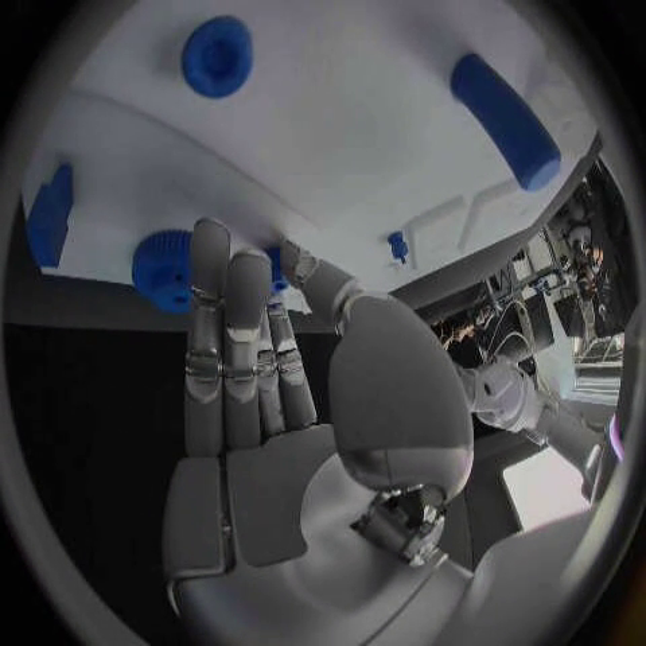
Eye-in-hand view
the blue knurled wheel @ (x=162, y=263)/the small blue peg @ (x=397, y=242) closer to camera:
blue knurled wheel
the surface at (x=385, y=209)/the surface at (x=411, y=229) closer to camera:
surface at (x=385, y=209)
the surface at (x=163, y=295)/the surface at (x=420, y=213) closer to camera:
surface at (x=163, y=295)
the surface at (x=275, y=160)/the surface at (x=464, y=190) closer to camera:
surface at (x=275, y=160)
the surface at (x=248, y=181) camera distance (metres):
0.07
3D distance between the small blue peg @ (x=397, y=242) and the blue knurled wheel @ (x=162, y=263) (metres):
0.17
